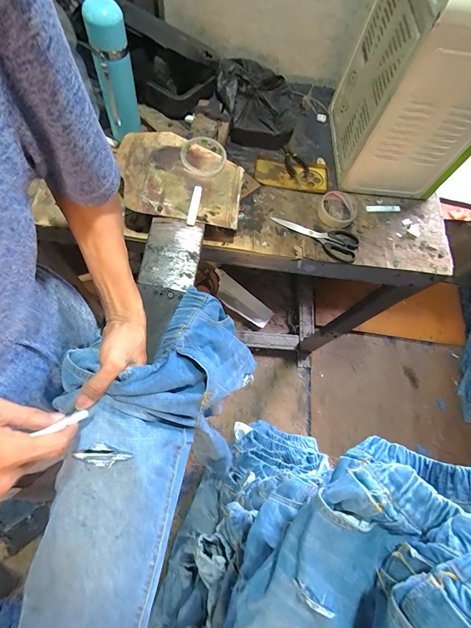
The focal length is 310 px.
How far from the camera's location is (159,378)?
377mm

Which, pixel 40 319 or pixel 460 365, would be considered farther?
pixel 460 365

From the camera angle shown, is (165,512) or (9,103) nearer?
(9,103)

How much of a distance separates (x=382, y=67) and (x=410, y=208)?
0.305 m

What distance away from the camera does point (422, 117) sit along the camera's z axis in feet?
1.675

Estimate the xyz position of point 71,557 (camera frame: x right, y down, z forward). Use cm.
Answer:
(-19.6, 29.0, 36.8)

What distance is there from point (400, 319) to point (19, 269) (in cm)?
157.4

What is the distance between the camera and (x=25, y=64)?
21.7 centimetres

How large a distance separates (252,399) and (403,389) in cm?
71.5

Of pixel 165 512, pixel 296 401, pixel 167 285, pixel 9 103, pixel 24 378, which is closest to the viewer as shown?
pixel 9 103

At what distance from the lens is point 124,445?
357 millimetres

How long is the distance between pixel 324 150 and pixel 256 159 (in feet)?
0.537

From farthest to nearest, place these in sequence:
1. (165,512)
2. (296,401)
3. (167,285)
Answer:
1. (296,401)
2. (167,285)
3. (165,512)

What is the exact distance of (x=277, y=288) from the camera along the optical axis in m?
1.445

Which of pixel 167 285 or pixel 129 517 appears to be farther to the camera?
pixel 167 285

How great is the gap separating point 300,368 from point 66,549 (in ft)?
3.784

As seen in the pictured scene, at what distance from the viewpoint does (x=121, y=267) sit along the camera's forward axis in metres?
0.395

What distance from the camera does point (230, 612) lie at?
451 millimetres

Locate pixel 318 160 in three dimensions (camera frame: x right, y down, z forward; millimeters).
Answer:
(182, -336, 678)

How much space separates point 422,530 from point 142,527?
1.015 ft

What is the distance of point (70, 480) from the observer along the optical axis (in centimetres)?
35.0

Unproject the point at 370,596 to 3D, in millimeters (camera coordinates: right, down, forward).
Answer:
(132, 277, 302)

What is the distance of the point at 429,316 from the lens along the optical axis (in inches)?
58.69
